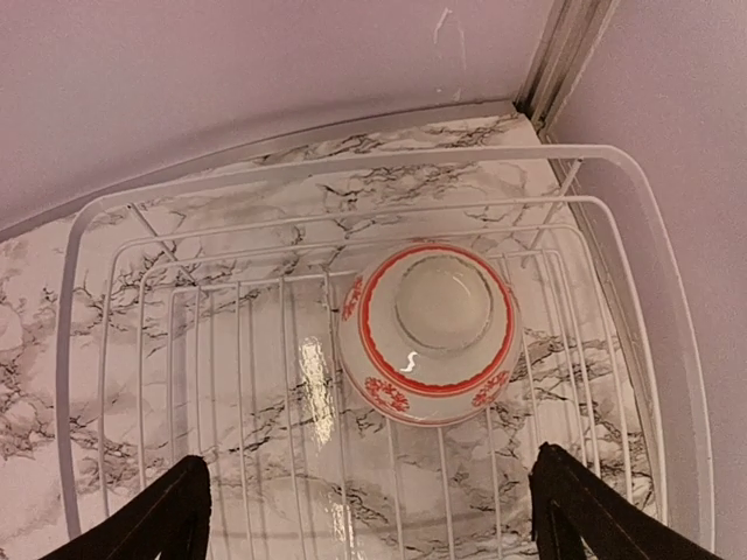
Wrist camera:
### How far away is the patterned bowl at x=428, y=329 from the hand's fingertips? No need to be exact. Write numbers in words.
Ninety-nine millimetres

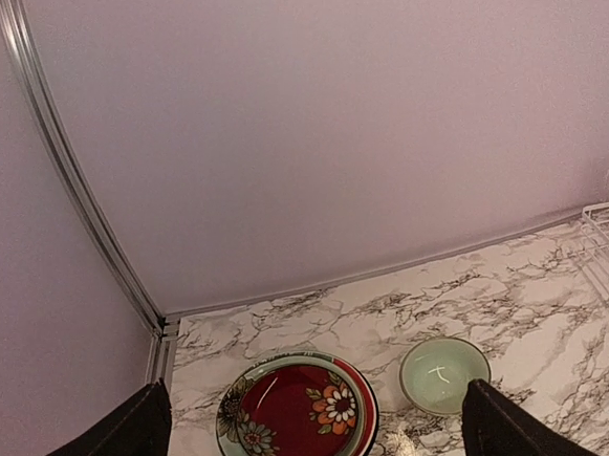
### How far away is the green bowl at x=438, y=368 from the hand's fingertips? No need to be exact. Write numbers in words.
Four hundred seventeen millimetres

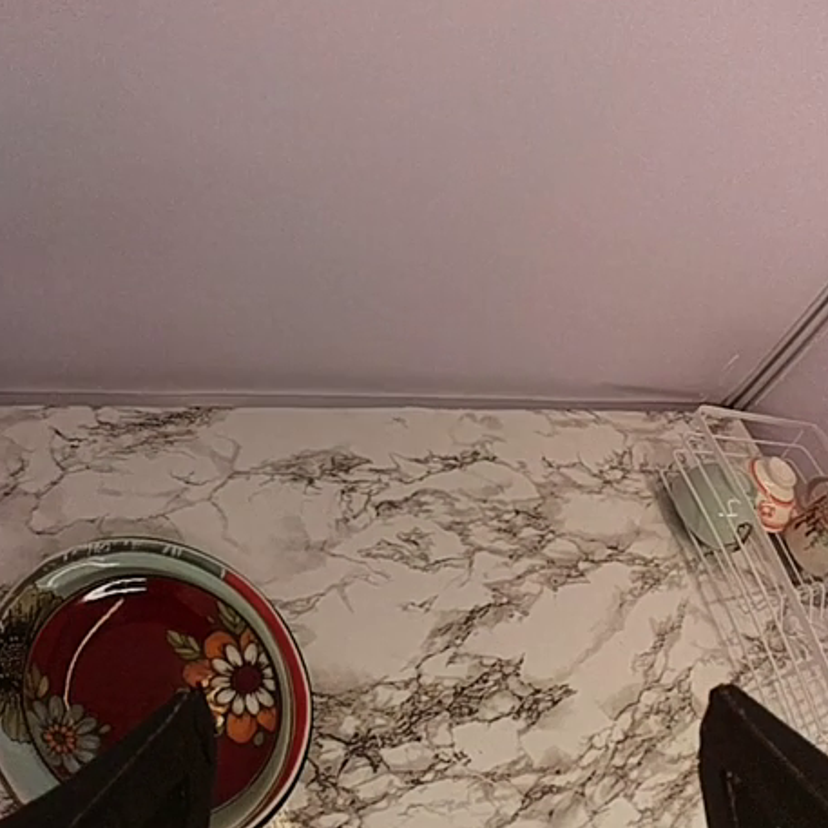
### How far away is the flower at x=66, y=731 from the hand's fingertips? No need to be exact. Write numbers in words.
Three hundred thirteen millimetres

